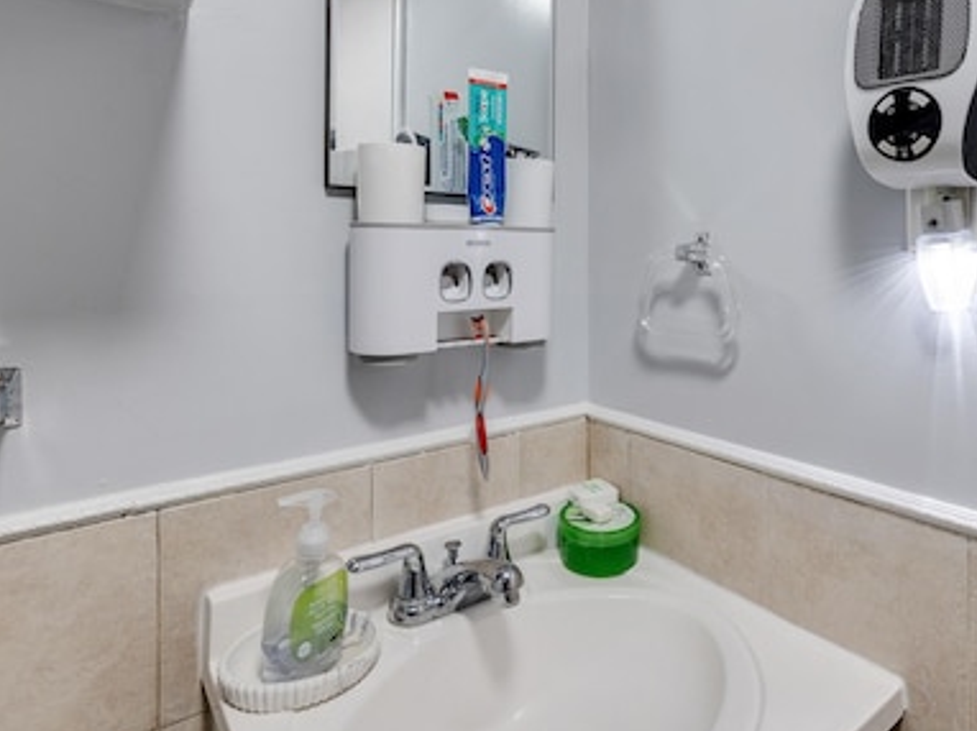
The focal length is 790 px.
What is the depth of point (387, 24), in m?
0.986
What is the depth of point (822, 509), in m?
0.905
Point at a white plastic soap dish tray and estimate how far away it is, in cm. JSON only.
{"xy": [303, 688], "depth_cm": 80.9}
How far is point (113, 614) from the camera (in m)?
0.813
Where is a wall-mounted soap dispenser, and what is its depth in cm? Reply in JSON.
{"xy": [446, 287], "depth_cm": 98.7}
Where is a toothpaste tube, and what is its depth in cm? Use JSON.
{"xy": [487, 146], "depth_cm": 103.1}
